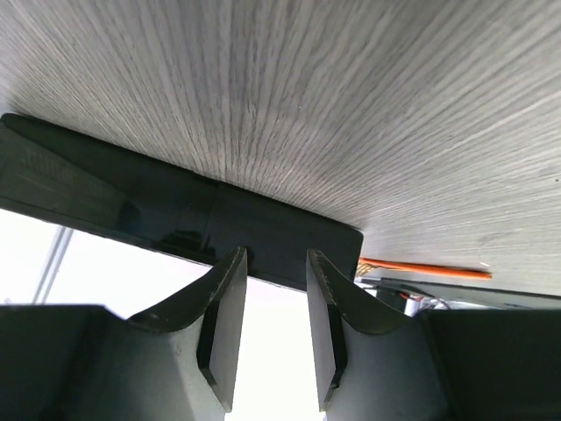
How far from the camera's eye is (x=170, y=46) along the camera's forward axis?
86 mm

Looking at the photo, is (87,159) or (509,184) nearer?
(509,184)

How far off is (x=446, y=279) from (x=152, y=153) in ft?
1.107

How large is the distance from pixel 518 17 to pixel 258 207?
0.579 ft

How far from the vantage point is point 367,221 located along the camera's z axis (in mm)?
212

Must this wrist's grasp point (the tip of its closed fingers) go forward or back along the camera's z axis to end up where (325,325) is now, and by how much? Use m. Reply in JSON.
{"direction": "back", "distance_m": 0.067}

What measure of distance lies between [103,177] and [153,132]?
0.058 m

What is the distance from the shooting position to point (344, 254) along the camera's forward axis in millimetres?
231

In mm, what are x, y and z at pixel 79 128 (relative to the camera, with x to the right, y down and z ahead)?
(-110, -44, 185)

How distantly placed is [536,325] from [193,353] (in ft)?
0.168

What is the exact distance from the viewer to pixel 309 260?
5.01 inches

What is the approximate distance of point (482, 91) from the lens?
70 mm

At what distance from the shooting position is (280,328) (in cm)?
96.0

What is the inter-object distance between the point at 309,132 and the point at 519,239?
4.77 inches

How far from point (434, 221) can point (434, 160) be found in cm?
7.5

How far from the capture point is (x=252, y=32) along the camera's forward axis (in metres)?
0.072

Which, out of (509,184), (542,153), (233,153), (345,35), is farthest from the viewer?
(233,153)

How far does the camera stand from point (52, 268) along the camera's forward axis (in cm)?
86.6

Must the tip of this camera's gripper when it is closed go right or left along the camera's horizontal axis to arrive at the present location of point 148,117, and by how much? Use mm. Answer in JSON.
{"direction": "left", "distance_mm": 51}

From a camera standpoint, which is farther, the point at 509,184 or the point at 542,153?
the point at 509,184

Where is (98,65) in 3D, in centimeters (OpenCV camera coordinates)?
(-5.7, -4.5, 10.6)

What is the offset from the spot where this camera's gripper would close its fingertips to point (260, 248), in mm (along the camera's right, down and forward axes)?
(-10, 6, 65)

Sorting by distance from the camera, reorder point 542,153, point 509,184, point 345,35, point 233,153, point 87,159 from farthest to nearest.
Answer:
point 87,159
point 233,153
point 509,184
point 542,153
point 345,35

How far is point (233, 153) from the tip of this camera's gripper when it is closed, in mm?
48

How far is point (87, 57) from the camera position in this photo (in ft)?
0.339

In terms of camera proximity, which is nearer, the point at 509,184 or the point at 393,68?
the point at 393,68

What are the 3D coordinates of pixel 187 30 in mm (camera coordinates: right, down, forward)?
(-21, -41, 77)
